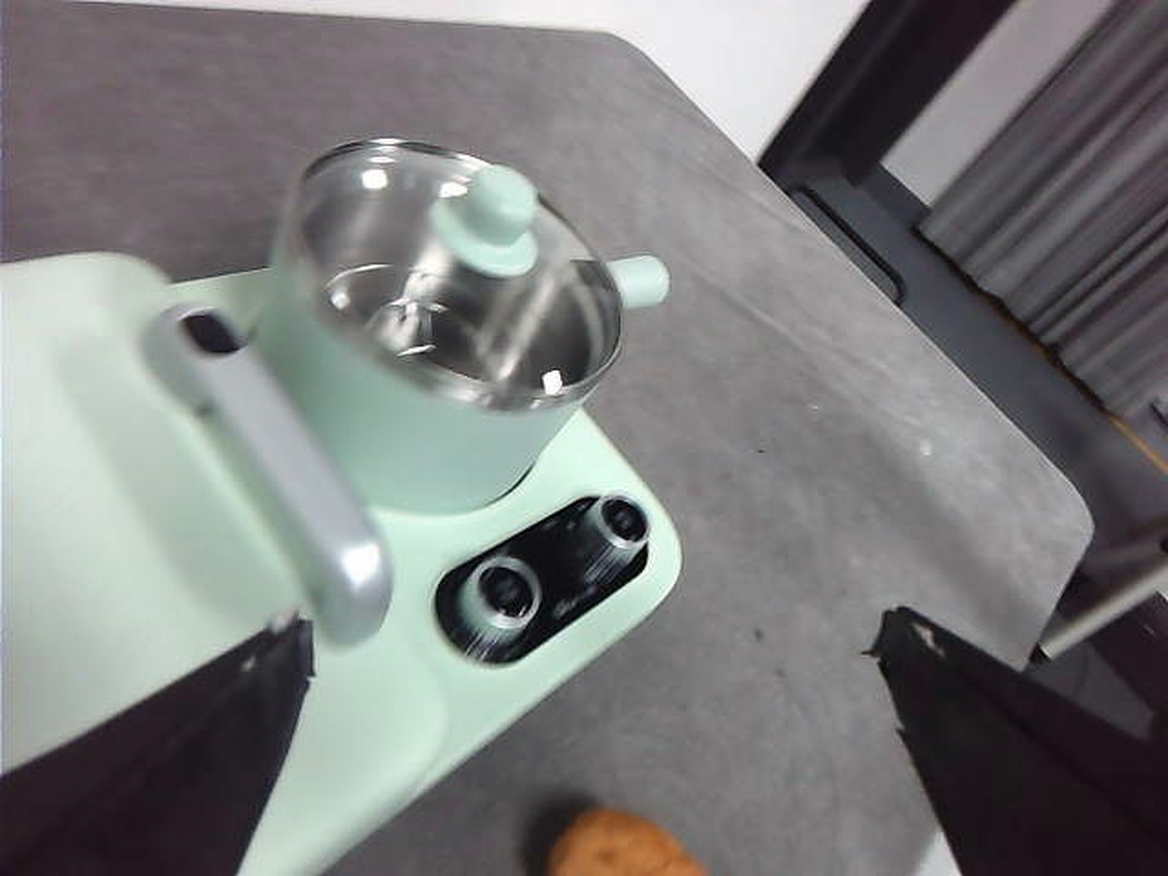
The lid located at x=448, y=269 — real length? Reply in plain English. 6 inches end to end.
Determine whether the knob located at x=500, y=594 is narrower than 2 inches. yes
